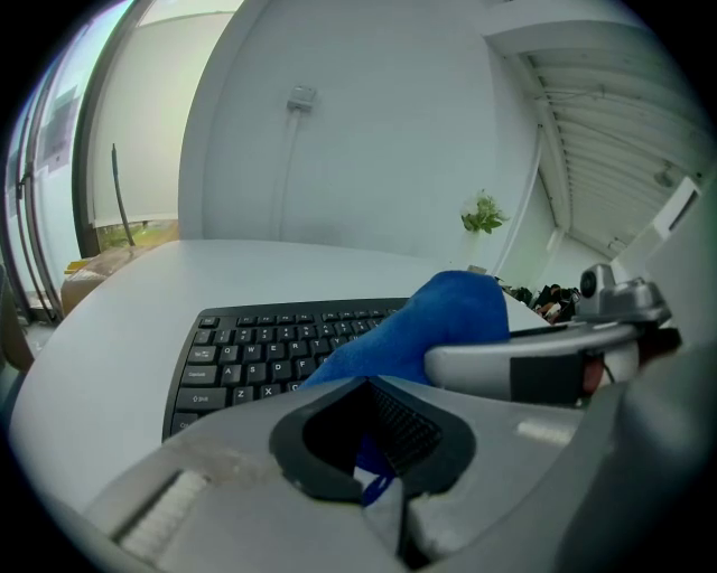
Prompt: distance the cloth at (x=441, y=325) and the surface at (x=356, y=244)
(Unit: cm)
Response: 67.9 cm

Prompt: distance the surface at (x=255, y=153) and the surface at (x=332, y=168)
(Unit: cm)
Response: 27.1 cm

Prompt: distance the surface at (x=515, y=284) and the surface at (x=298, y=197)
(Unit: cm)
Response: 376.1 cm

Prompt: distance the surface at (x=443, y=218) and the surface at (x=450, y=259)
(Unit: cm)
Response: 30.4 cm

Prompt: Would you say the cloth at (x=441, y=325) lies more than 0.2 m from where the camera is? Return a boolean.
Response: false

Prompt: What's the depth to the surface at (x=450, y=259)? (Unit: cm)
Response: 104.2 cm

